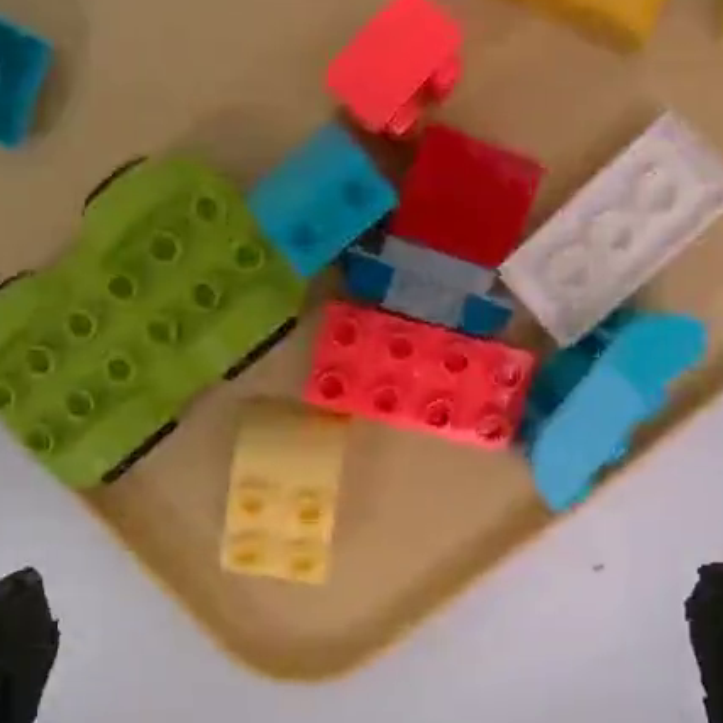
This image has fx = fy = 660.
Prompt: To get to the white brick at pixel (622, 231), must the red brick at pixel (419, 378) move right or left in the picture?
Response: right

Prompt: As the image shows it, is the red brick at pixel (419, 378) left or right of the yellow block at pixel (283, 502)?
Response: right

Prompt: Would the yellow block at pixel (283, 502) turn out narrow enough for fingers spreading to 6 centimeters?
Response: Yes.

